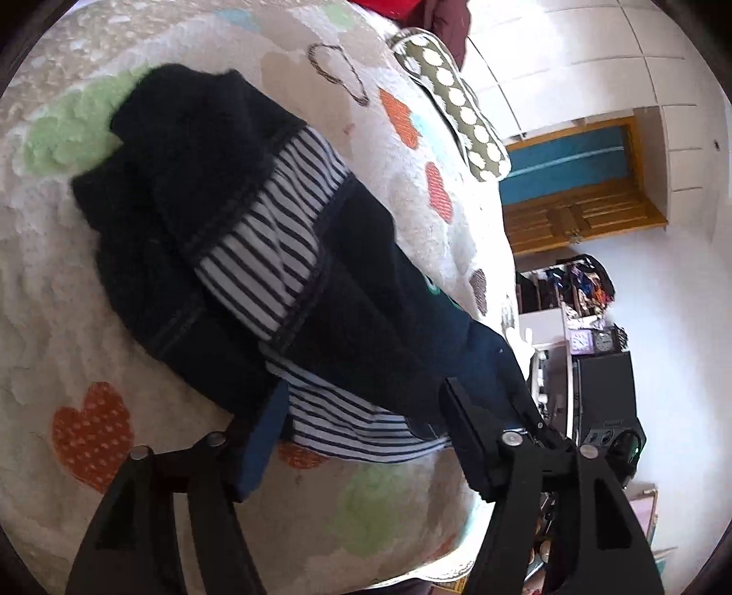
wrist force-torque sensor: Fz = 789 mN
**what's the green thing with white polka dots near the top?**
It looks like a pillow or cushion.

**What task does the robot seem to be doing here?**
It seems to be handling or folding a piece of clothing on a bed.

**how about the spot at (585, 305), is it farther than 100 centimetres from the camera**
Yes

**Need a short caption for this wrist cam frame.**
Gripper over dark clothing on a bed

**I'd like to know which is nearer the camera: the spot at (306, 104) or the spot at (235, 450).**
The spot at (235, 450)

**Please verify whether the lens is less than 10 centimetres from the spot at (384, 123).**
No

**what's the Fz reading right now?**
Fz reads 789 mN.

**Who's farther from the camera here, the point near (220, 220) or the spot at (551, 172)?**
The spot at (551, 172)

